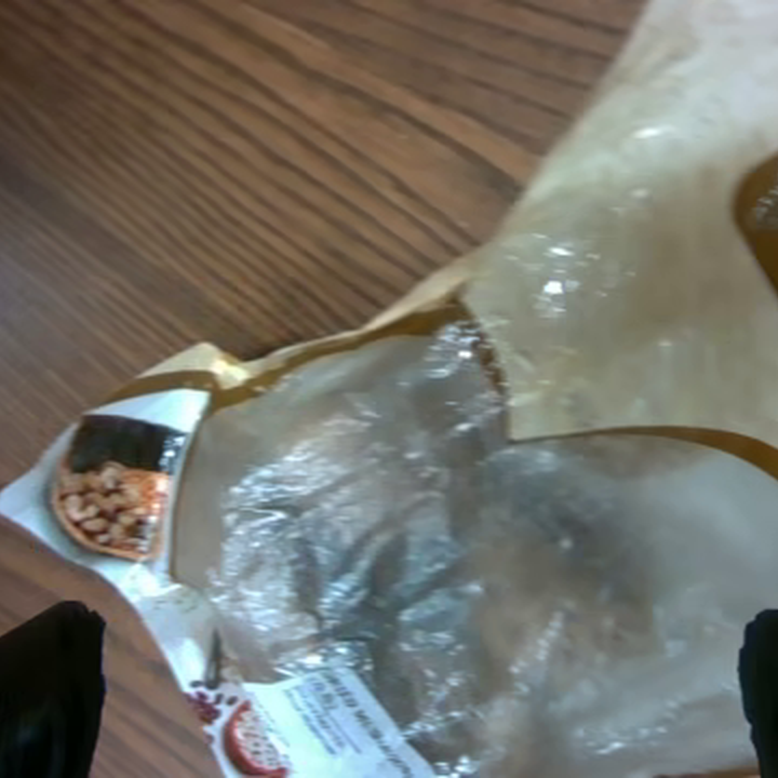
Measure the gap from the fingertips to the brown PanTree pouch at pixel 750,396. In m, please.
0.065m
